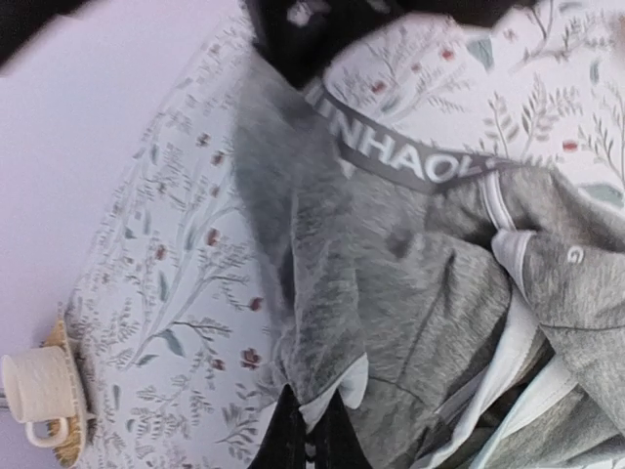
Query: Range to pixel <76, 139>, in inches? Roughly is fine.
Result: 13 in.
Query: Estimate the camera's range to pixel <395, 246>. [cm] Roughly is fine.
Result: 16 cm.
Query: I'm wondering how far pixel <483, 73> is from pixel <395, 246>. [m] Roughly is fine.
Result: 0.13 m.
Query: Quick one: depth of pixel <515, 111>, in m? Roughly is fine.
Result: 0.16 m.
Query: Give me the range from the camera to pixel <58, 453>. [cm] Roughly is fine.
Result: 29 cm.
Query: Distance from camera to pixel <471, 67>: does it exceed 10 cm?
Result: Yes.
